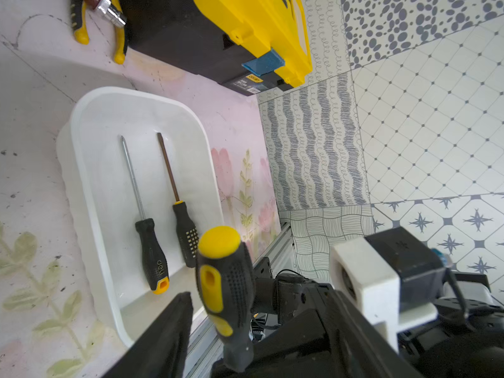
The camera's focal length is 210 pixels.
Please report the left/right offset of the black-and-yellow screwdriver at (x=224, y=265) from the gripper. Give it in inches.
Left: 0.5 inches.
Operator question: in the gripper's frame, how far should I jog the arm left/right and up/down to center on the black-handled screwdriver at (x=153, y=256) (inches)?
Left: 5.1 inches / down: 4.1 inches.
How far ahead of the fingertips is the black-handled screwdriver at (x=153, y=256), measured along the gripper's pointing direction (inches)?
Approx. 5.2 inches.
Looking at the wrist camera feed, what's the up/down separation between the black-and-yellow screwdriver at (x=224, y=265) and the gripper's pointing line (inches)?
Up: 1.0 inches.
